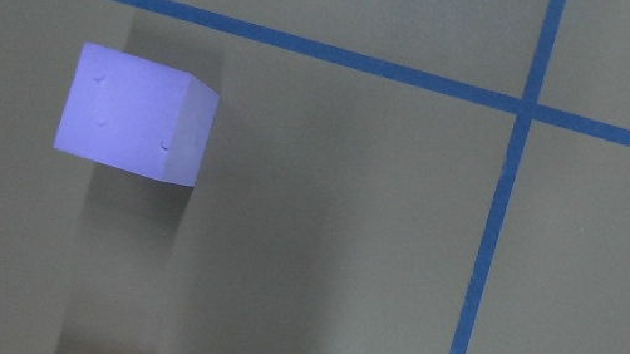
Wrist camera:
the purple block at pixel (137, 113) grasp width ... 8 centimeters
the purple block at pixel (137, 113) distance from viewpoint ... 31 centimeters
